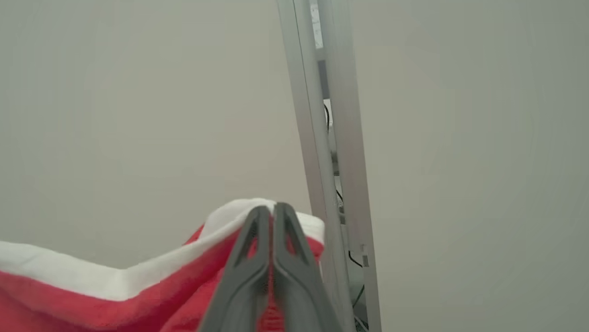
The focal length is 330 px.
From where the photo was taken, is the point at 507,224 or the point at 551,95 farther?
the point at 507,224

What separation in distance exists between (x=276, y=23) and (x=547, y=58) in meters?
0.278

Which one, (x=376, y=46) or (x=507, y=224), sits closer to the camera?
(x=376, y=46)

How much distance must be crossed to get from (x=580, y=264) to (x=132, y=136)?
21.78 inches

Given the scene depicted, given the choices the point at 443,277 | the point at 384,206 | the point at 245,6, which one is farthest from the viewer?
the point at 443,277

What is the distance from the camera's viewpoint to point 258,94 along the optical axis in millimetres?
368

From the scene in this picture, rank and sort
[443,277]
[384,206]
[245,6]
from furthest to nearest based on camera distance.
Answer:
1. [443,277]
2. [384,206]
3. [245,6]

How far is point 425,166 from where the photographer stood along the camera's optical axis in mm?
382

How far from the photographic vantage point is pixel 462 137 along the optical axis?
0.379 meters

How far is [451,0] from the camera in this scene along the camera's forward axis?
359mm

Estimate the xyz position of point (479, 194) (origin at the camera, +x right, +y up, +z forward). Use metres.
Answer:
(0.214, -0.034, 0.401)

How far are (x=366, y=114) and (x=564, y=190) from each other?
23.4 cm

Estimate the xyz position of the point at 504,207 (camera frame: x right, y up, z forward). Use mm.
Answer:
(243, -48, 400)

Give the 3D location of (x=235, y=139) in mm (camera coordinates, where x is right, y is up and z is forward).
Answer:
(-70, 30, 385)

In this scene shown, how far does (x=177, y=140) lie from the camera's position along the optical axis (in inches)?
15.53

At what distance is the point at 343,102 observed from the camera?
35.9 cm

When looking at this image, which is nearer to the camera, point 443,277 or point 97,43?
point 97,43

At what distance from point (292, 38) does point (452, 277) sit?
348 mm

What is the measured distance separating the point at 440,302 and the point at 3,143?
2.056ft

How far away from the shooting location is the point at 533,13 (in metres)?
0.349

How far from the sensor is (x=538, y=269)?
40.6 centimetres

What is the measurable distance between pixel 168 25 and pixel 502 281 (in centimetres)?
49.8

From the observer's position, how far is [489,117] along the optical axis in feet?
1.241
